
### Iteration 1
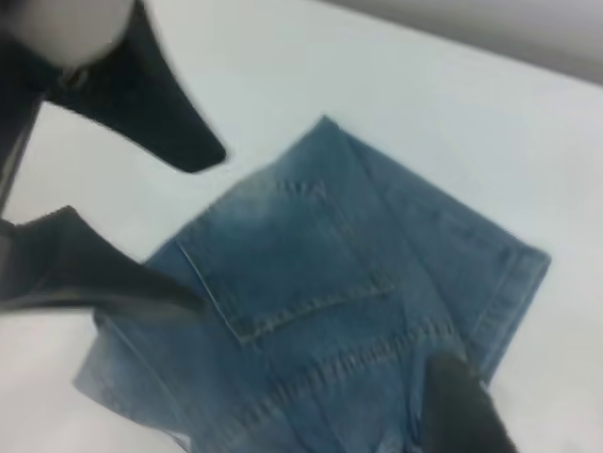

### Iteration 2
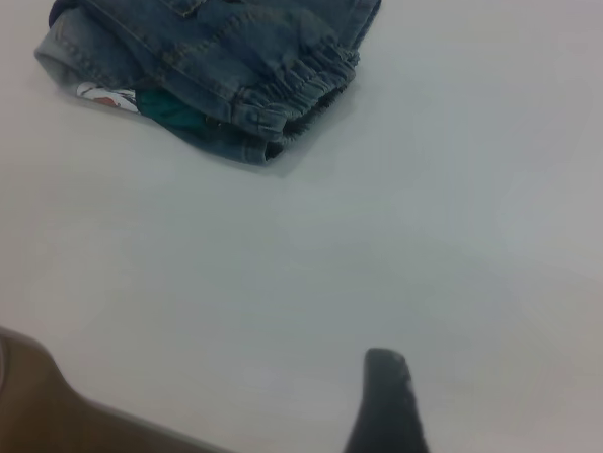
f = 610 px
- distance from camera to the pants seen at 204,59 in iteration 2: 50.3 cm
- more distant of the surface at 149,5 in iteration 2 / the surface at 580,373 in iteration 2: the surface at 149,5 in iteration 2
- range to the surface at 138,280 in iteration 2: 45.3 cm
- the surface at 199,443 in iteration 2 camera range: 39.2 cm
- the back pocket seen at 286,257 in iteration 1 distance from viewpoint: 47.6 cm
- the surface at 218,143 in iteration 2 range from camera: 51.4 cm
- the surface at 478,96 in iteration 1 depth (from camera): 50.8 cm
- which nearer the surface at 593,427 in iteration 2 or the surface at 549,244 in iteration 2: the surface at 593,427 in iteration 2
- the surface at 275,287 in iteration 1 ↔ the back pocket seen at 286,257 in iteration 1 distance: 2.6 cm
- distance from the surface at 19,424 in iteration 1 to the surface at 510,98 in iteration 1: 46.1 cm
